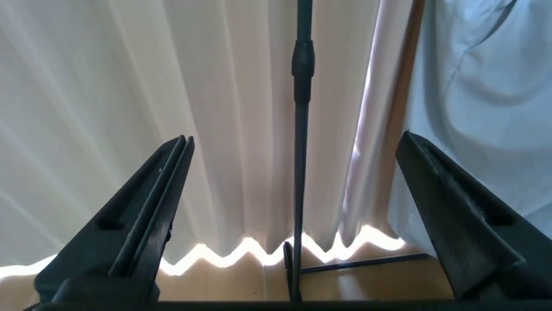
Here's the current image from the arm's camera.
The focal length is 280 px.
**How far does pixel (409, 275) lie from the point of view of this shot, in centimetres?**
93.3cm

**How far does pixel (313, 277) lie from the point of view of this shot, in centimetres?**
94.2cm

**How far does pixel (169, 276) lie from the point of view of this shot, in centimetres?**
94.0cm

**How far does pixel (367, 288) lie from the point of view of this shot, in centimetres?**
91.2cm

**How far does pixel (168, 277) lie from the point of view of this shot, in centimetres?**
93.8cm

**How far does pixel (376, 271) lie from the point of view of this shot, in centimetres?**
94.5cm

